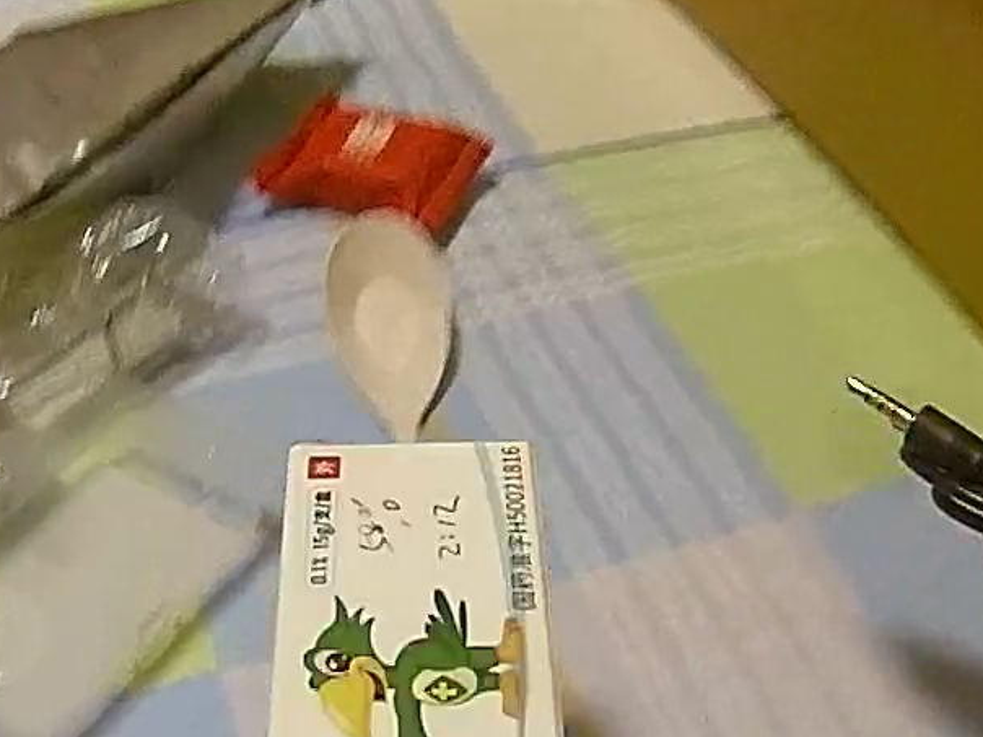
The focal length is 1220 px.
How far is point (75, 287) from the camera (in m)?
0.307
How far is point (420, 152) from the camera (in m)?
0.359
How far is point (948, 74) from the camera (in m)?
0.303
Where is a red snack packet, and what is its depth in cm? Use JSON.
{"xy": [352, 158], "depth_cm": 35.9}
